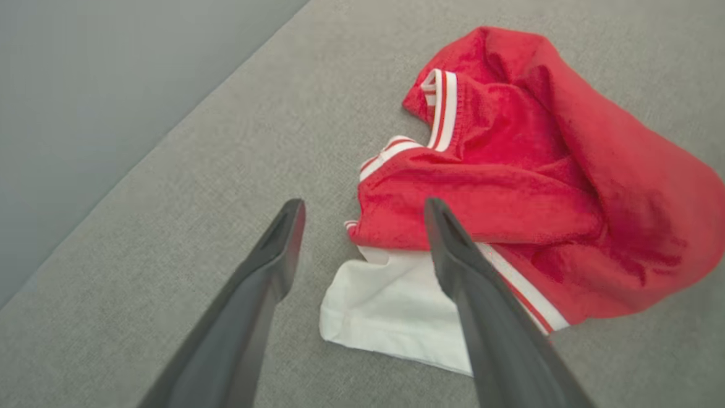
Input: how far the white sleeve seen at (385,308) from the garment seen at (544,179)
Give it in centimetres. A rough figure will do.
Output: 13cm
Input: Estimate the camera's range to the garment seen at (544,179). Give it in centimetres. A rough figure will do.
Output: 18cm
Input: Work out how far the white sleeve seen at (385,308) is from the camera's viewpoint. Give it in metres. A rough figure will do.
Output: 0.20m
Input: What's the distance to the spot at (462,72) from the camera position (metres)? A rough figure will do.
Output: 0.24m
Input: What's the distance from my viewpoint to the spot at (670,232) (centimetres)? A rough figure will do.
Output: 15cm
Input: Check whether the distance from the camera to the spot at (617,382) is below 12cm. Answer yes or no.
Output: no
